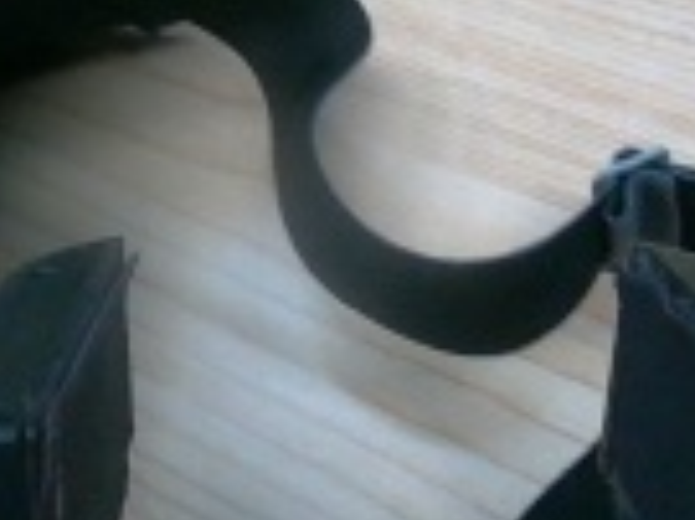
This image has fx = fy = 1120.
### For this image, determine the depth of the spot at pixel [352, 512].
About 16.7 centimeters from the camera.

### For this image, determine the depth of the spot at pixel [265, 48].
About 20.8 centimeters from the camera.

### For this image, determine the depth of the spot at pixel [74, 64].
About 21.9 centimeters from the camera.

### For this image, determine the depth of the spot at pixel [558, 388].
About 17.8 centimeters from the camera.

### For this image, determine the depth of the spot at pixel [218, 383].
About 17.9 centimeters from the camera.

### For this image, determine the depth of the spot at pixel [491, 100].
About 21.2 centimeters from the camera.

